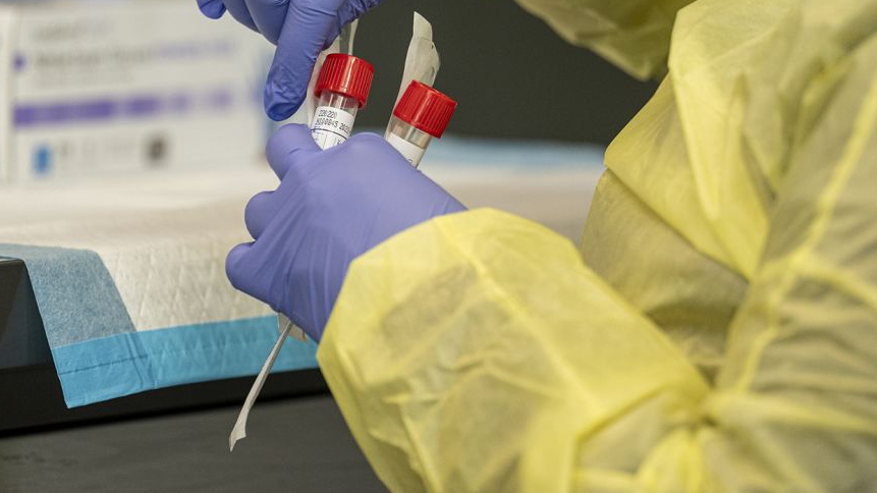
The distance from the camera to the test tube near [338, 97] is 31 in.
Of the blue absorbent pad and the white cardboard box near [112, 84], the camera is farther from the white cardboard box.
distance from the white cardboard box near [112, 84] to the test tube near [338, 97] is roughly 21 in
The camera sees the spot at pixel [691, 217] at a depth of 27 in.
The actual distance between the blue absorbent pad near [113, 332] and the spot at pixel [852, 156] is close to 14 in.
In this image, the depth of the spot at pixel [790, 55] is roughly 26 in.
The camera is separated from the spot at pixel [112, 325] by 32 in.
